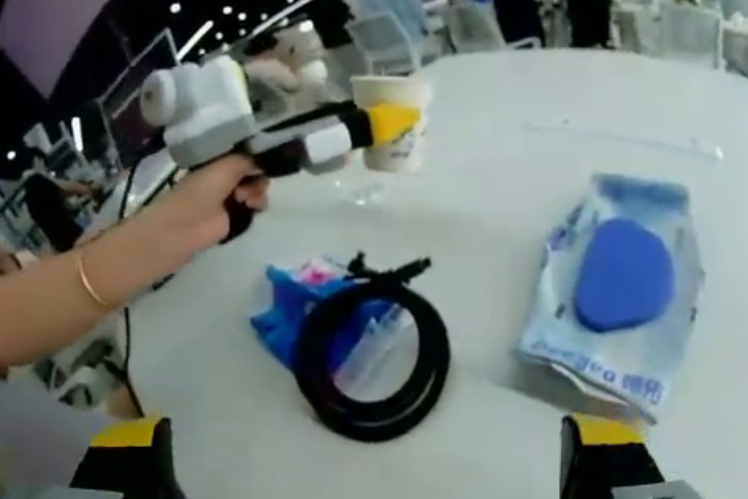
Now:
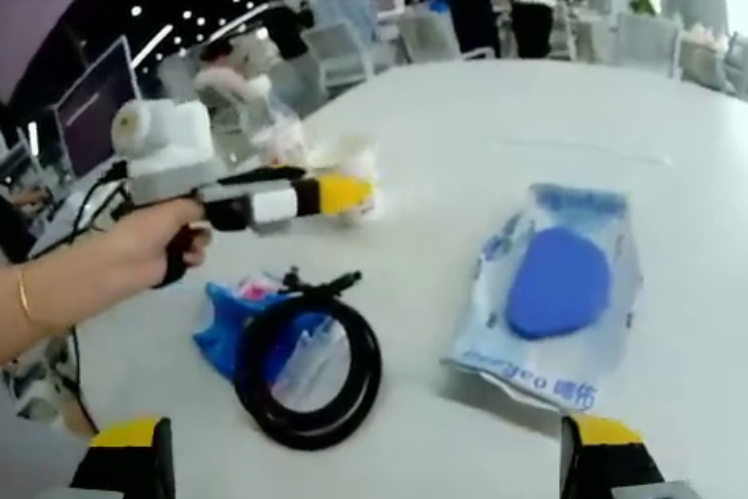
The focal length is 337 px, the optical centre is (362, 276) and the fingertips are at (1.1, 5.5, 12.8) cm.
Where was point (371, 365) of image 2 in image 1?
[439, 354]
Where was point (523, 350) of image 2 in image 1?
[592, 343]
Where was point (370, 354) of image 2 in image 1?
[438, 342]
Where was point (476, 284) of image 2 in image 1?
[542, 274]
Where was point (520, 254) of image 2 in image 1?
[585, 244]
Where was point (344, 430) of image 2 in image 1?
[409, 421]
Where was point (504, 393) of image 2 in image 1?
[574, 386]
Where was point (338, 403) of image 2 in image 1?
[403, 393]
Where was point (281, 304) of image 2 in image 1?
[346, 291]
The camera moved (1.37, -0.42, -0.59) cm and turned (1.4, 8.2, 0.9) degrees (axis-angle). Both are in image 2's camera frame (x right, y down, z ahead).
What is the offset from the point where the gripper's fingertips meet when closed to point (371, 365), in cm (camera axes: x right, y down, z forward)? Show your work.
Same point in image 1: (439, 354)
Lens distortion: too large to triangulate
Depth by eye ≈ 20.4 cm
Right of the camera = (x − centre x) × depth ÷ focal length = (371 − 362) × 20.4 ÷ 337 = 0.5 cm
Down from the camera = (y − centre y) × depth ÷ focal length = (365 − 276) × 20.4 ÷ 337 = 5.4 cm
Offset = (right, down, depth) − fingertips = (0.5, 5.4, 20.4) − (1.1, 5.5, 12.8) = (-0.6, -0.1, 7.6) cm
Is that point where the fingertips would close? no
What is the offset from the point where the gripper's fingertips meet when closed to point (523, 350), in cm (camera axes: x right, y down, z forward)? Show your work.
Same point in image 1: (592, 343)
Lens distortion: too large to triangulate
Depth by eye ≈ 19.8 cm
Right of the camera ≈ 10.5 cm
Down from the camera ≈ 4.9 cm
Offset = (right, down, depth) − fingertips = (10.5, 4.9, 19.8) − (1.1, 5.5, 12.8) = (9.4, -0.6, 7.0) cm
Is that point where the fingertips would close? no
